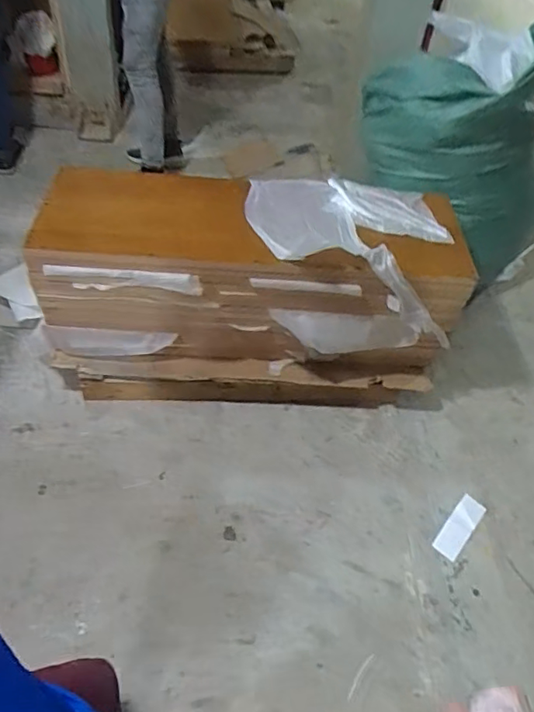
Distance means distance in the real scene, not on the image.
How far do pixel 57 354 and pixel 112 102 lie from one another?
3.919ft

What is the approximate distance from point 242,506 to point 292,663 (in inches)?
15.77

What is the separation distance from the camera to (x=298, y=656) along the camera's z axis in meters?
1.31

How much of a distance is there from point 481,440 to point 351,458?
449 millimetres

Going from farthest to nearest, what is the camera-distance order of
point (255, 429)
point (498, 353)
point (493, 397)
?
point (498, 353) → point (493, 397) → point (255, 429)

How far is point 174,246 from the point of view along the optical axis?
1.41 meters

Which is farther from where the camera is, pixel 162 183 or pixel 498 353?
pixel 498 353

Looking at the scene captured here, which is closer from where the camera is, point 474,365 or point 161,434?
point 161,434

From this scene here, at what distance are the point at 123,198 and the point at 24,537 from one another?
2.937 feet

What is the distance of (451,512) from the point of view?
1.57 m

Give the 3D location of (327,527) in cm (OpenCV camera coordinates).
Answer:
(16.7, 46.9, 151.7)

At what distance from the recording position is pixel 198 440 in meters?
1.62

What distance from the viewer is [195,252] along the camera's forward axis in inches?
56.34

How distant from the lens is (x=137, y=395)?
1674 millimetres

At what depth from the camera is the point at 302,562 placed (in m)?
1.45

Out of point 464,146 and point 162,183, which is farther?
point 464,146

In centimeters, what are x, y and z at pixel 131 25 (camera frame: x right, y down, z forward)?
(-44.1, -107.6, 180.3)

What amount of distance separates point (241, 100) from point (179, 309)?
1.56 metres

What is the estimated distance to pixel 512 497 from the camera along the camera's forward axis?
1.67 meters

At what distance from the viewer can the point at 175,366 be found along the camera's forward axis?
1644 millimetres

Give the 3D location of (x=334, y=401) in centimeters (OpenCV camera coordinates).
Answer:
(21.7, 14.5, 176.9)

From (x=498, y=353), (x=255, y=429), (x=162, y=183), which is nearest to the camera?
(x=162, y=183)

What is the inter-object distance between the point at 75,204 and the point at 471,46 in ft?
4.66
